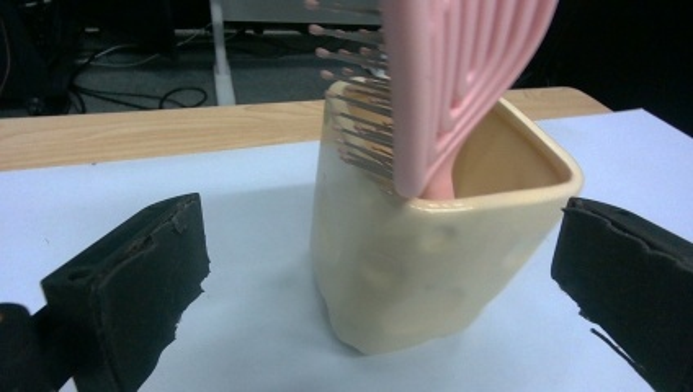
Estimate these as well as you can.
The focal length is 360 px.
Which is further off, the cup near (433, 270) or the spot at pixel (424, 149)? The cup near (433, 270).
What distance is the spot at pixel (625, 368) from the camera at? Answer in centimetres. 19.5 centimetres.
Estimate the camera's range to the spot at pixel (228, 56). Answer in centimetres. 168.2 centimetres.
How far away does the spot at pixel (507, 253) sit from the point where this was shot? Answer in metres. 0.129 metres.
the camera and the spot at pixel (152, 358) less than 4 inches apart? Yes.
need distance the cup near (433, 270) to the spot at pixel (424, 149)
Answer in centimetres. 5.0 centimetres.
